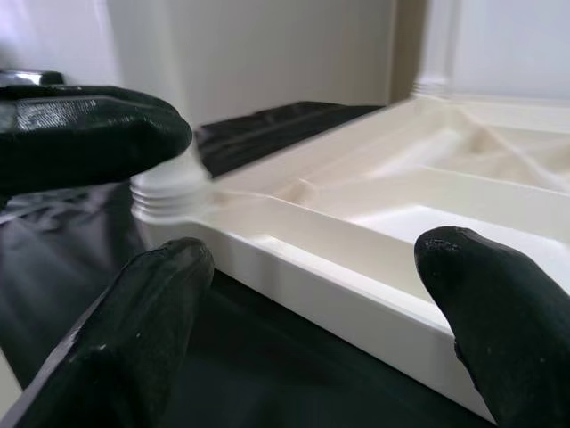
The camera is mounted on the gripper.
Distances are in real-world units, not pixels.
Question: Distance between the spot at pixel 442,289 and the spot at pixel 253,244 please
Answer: 11.6 centimetres.

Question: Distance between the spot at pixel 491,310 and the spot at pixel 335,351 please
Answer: 11.2 centimetres.

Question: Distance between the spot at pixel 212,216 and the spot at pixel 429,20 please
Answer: 49.2 centimetres.

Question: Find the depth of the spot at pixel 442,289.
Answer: 9.0 centimetres.

